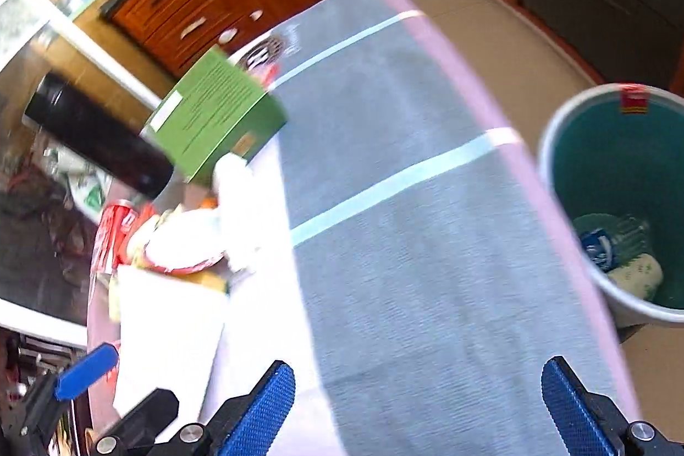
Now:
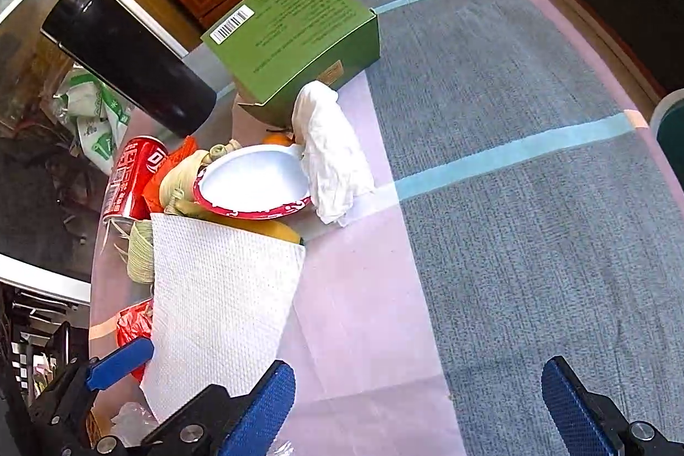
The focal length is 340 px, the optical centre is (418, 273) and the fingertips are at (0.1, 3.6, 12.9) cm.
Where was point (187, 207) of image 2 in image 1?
[144, 263]
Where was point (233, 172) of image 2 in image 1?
[173, 235]
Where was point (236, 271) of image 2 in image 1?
[176, 312]
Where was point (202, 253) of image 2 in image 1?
[153, 301]
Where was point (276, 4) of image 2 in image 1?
[194, 92]
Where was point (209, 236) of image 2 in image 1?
[157, 287]
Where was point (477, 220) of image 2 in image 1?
[347, 255]
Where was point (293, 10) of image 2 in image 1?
[207, 95]
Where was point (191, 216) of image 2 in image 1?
[147, 271]
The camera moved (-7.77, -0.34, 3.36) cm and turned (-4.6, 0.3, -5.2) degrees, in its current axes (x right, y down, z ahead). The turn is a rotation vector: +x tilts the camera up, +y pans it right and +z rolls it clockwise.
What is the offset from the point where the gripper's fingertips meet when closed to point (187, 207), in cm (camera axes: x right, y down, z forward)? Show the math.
In image 1: (144, 263)
Lens distortion: too large to triangulate
Depth ~ 16.8 cm
Right of the camera ~ -14.0 cm
Down from the camera ~ -4.0 cm
From the fingertips = (right, down, depth) - fingertips = (-14.0, -4.0, 16.8) - (0.1, 3.6, 12.9) = (-14.1, -7.6, 3.9) cm
Would the fingertips close on that exact spot? no
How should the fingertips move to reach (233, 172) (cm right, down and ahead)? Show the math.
In image 1: (173, 235)
Lens distortion: too large to triangulate
Depth ~ 16.6 cm
Right of the camera ~ -10.5 cm
Down from the camera ~ -5.7 cm
From the fingertips = (right, down, depth) - fingertips = (-10.5, -5.7, 16.6) - (0.1, 3.6, 12.9) = (-10.6, -9.3, 3.7) cm
Would the fingertips close on that exact spot? no
